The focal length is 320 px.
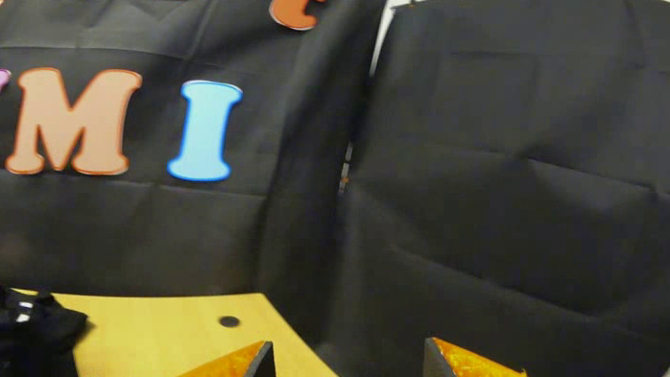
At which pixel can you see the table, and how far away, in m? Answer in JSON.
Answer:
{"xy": [169, 344], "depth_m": 0.519}

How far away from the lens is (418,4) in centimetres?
103.0

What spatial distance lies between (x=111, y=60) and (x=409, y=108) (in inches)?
35.30

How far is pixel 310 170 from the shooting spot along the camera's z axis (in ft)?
3.312

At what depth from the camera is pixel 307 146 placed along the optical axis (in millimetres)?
997

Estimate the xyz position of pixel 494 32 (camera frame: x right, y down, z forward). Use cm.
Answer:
(48.2, -57.5, 78.5)

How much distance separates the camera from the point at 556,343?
0.528 meters

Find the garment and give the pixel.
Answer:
(15, 344)

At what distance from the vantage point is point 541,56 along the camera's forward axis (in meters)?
0.673

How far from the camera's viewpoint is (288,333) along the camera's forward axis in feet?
2.228

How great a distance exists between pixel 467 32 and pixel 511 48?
0.582 ft

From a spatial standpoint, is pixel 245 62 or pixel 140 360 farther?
pixel 245 62

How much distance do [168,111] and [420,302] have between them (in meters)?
0.914

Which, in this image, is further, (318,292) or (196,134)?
(318,292)

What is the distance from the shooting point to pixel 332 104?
1.036 m

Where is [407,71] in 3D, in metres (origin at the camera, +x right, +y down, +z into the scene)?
(0.242, -0.462, 1.001)

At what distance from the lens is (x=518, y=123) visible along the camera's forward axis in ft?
2.321

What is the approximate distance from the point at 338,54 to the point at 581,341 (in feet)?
3.913

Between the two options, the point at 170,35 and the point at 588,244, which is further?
the point at 170,35
